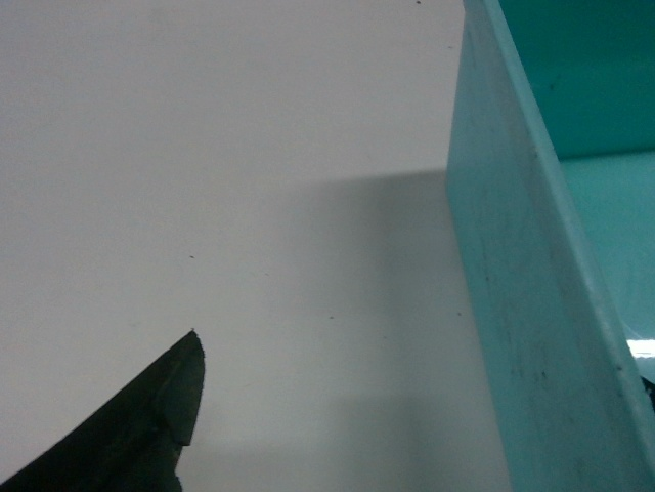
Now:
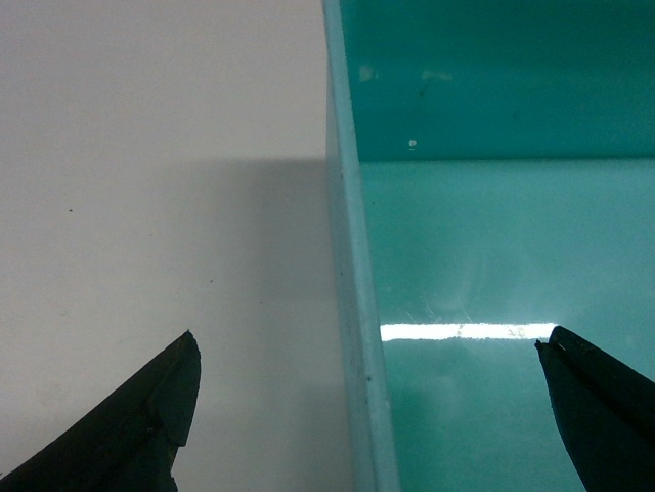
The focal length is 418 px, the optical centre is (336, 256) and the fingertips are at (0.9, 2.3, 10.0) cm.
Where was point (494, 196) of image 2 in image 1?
[635, 191]
